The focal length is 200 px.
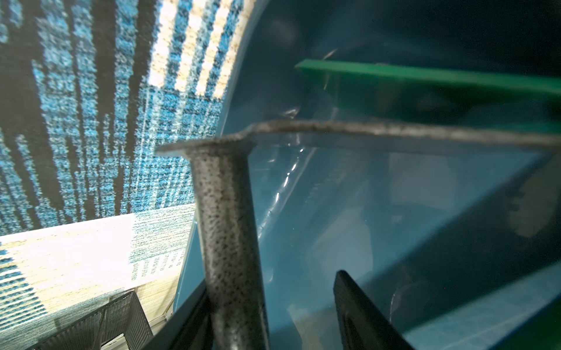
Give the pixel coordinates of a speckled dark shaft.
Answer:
[225, 227]

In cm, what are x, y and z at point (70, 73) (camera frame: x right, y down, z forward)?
(-10.6, -4.8, 10.1)

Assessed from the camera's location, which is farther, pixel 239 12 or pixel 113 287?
pixel 113 287

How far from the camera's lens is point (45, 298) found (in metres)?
0.242

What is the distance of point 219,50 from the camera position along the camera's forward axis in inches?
5.07

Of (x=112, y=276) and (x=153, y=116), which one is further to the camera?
(x=112, y=276)

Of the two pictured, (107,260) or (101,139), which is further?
(107,260)

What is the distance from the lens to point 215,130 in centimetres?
17.8

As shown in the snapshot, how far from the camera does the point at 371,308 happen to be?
70mm

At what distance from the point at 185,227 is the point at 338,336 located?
226mm

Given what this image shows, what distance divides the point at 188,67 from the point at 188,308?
0.125 m

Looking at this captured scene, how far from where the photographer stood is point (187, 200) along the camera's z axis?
23.8cm

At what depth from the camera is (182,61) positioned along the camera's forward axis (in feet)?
0.402

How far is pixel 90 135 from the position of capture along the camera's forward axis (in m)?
0.128

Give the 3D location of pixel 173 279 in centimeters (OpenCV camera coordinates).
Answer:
(-22.4, 21.3, 42.4)

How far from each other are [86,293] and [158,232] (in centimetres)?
15.3

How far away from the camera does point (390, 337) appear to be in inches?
2.31

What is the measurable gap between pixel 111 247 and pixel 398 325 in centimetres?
29.4
